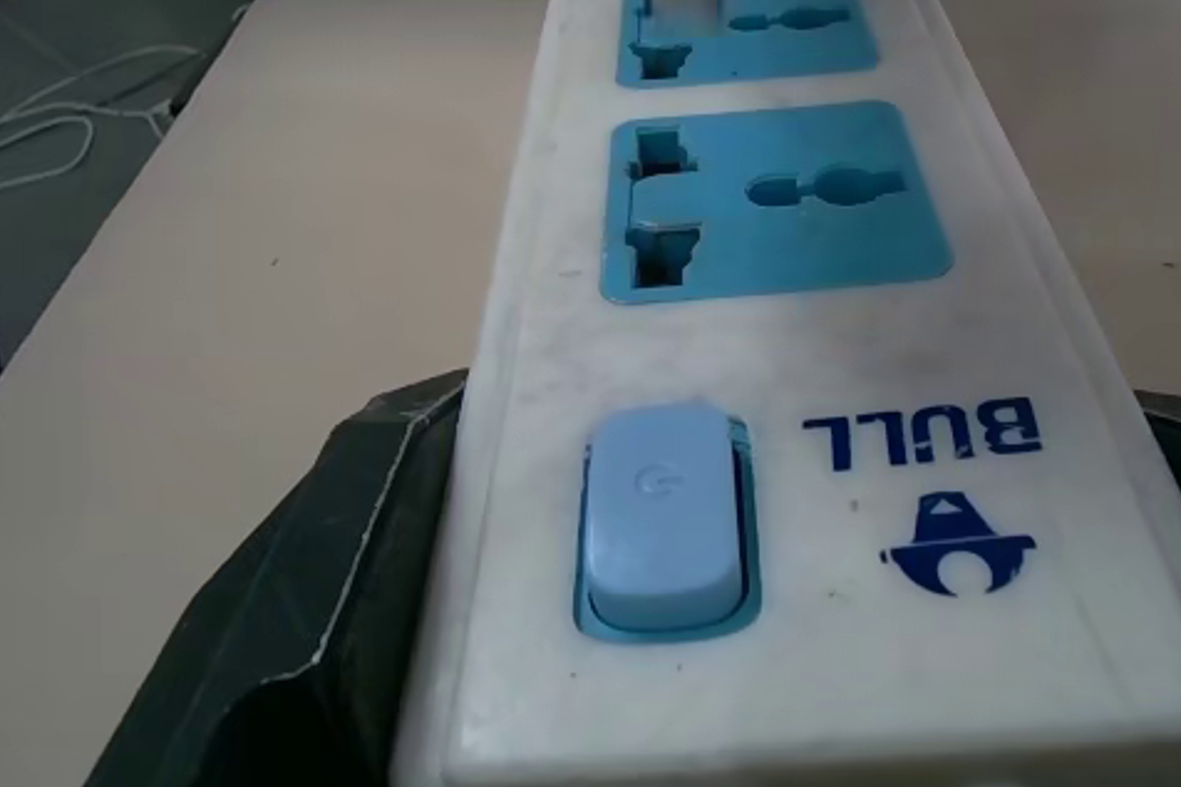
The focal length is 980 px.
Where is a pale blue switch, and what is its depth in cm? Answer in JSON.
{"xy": [658, 552], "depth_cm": 6.4}
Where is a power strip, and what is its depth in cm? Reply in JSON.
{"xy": [820, 544], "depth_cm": 6.6}
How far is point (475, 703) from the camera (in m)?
0.060
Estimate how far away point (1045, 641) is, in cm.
6.1
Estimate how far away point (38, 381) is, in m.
0.147
